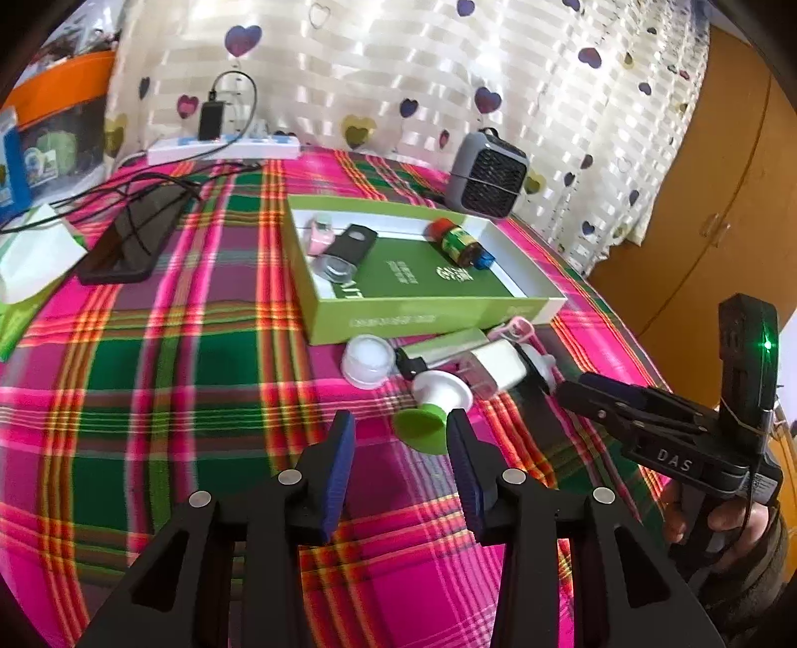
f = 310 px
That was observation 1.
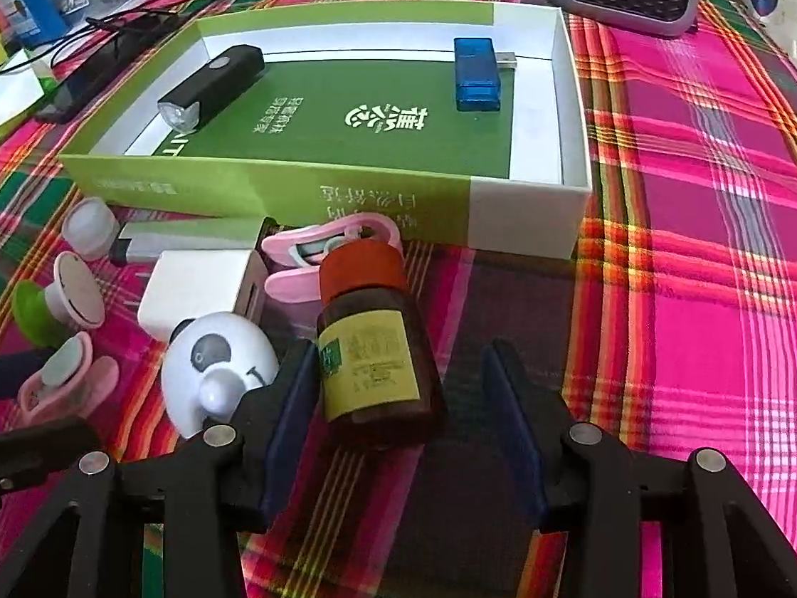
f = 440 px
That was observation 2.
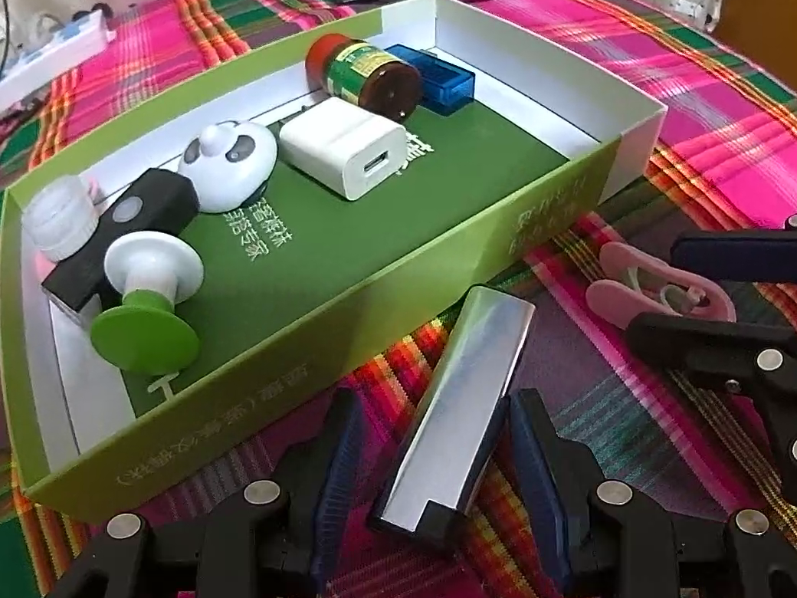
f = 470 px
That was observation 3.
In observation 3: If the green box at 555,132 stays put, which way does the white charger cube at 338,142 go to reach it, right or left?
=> right
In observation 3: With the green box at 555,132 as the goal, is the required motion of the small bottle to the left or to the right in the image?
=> right
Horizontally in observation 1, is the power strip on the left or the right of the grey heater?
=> left
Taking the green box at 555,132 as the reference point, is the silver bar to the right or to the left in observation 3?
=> left
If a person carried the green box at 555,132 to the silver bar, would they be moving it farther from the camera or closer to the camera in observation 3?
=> closer
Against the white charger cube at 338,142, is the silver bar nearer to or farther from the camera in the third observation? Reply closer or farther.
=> closer
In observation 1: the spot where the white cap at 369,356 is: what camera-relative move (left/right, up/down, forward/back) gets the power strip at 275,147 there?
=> right 0.172 meters, down 0.302 meters and back 0.212 meters
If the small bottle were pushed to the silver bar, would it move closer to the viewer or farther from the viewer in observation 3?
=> closer
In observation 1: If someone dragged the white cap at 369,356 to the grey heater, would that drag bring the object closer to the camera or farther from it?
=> farther
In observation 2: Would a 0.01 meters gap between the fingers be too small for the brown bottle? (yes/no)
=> yes
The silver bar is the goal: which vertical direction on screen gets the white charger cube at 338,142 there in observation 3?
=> down
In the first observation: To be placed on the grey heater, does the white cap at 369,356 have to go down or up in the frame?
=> up
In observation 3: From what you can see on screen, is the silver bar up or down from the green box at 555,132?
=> down
